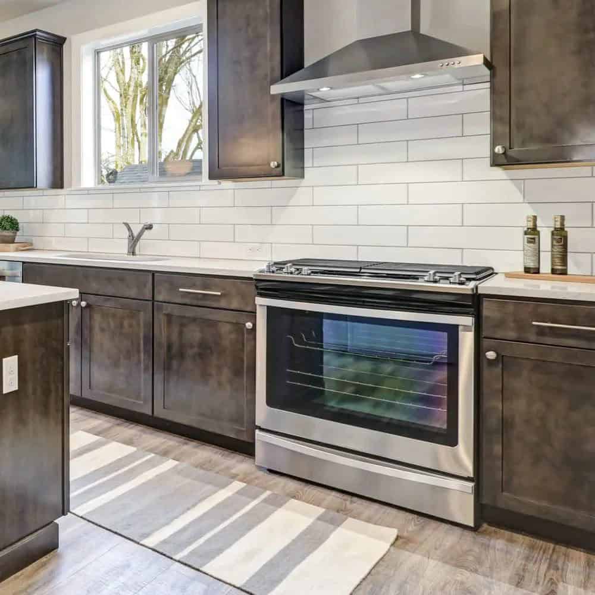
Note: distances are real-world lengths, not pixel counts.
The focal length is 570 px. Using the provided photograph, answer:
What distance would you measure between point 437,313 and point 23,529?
1.65m

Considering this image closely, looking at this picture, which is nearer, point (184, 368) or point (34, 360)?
point (34, 360)

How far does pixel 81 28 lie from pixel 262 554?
3846mm

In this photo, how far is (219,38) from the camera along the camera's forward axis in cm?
316

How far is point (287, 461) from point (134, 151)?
2.58 metres

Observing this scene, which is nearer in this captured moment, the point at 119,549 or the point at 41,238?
the point at 119,549

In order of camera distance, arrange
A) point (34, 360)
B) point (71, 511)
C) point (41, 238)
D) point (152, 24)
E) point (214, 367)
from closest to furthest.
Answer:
point (34, 360) < point (71, 511) < point (214, 367) < point (152, 24) < point (41, 238)

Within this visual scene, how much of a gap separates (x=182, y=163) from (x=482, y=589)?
3009 millimetres

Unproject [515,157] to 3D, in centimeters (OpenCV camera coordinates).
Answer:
(88, -57, 233)

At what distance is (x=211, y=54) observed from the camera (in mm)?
3193

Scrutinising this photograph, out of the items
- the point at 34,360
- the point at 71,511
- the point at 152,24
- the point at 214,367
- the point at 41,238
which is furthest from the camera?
the point at 41,238

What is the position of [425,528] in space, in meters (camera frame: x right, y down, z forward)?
(0.50, 0.90, 2.25)

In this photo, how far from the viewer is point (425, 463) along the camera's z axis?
7.56 ft

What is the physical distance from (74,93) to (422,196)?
280 cm

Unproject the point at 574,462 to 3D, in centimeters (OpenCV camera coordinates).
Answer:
(98, 58, 203)

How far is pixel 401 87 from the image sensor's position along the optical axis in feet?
9.06

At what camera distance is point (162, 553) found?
2055 mm

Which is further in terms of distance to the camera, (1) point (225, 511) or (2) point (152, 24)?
(2) point (152, 24)

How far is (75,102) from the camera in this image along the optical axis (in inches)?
165

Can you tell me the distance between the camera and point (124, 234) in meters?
4.08

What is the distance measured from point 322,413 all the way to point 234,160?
148cm

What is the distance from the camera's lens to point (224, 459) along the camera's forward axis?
2873 millimetres

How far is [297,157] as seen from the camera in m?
3.17
